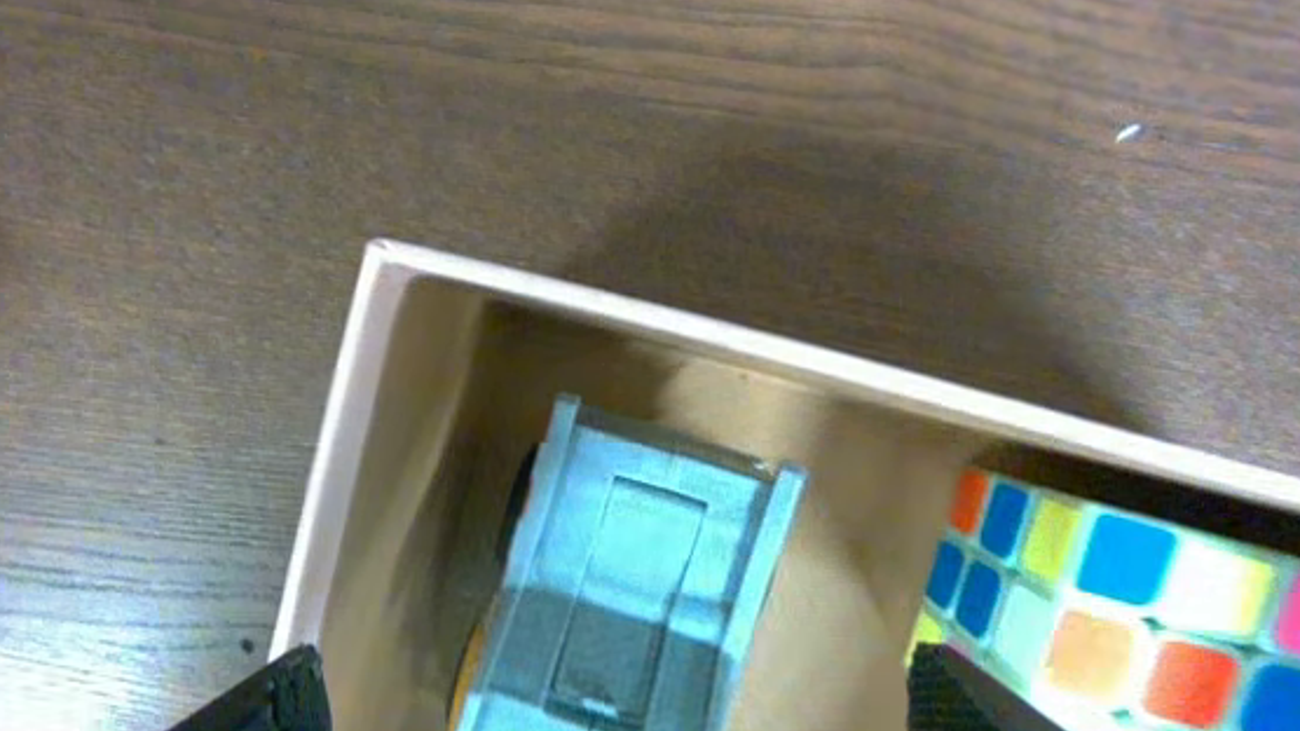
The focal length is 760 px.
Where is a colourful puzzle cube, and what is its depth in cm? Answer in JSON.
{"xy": [1167, 626], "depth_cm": 14.2}
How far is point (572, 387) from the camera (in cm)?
20.4
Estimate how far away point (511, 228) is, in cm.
20.3
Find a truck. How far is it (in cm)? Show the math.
Location: (617, 605)
Edges: (496, 599), (737, 676)
Size in the image = √((737 − 496)² + (676 − 599)²) = 253 px
Actual size ≈ 4.5 cm
Depth = focal length × actual size ÷ size in the image = 760 × 4.5 ÷ 253 = 13.5 cm
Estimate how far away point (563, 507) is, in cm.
13.9
